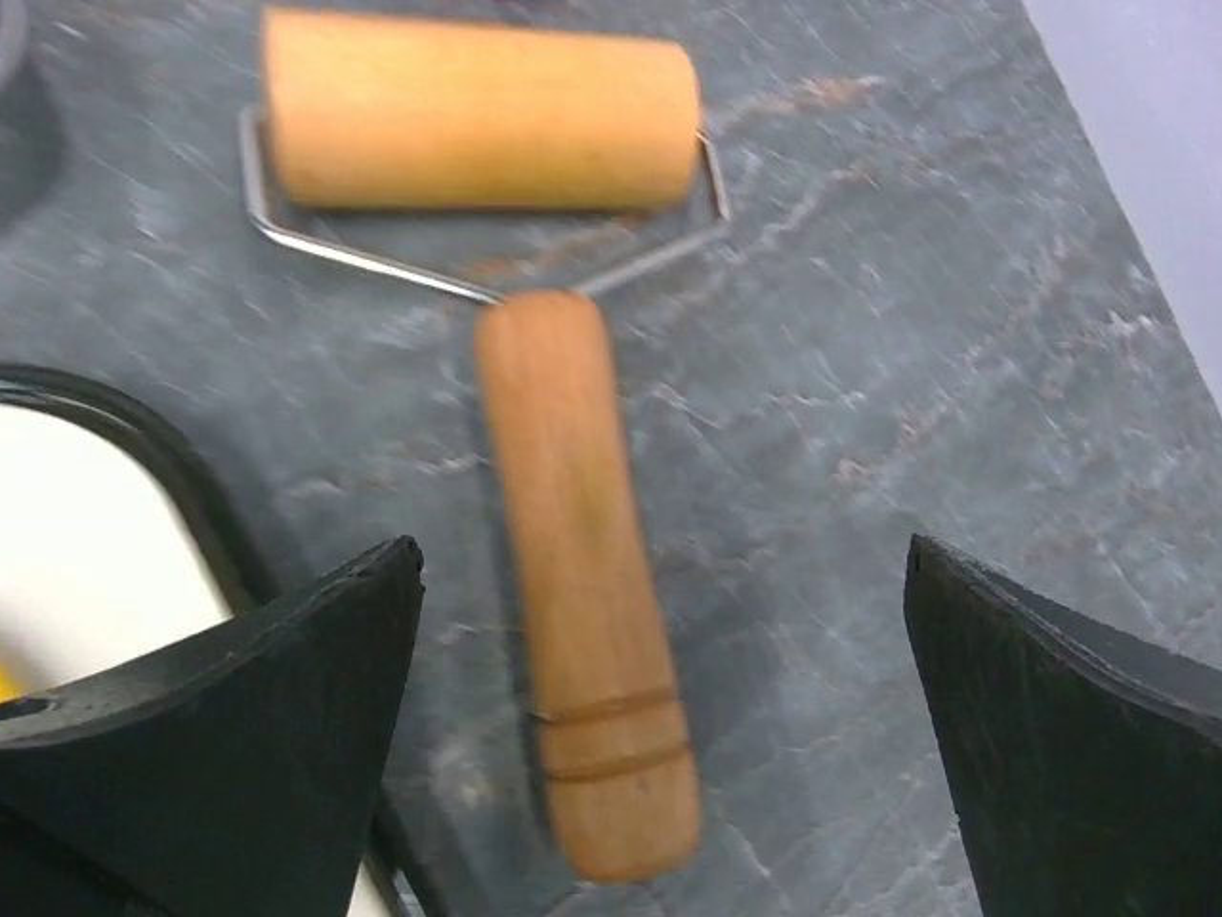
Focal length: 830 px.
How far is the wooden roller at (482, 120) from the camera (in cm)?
18.1
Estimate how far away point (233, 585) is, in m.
0.151
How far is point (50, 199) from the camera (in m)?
0.176
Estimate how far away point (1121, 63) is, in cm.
31.4
